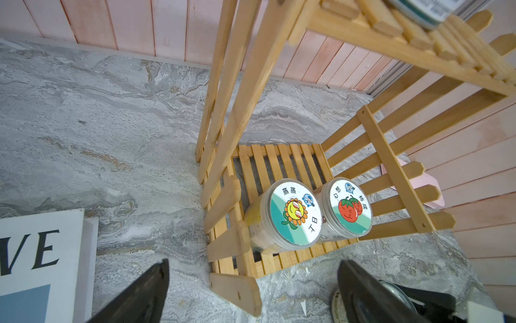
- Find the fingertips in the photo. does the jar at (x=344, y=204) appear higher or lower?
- The jar at (x=344, y=204) is higher in the photo.
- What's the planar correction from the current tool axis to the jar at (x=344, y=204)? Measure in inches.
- Shift 5 inches to the right and 3 inches down.
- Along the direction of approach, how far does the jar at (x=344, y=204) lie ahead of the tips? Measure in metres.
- Something like 0.14 metres.
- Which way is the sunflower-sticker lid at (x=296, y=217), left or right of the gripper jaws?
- From what I can see, right.
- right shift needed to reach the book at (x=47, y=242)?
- No.
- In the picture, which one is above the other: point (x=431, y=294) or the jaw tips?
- The jaw tips appear above point (x=431, y=294) in the picture.
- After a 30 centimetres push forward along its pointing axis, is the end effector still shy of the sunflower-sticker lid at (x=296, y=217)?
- No.
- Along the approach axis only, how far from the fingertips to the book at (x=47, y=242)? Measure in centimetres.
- Approximately 7 centimetres.
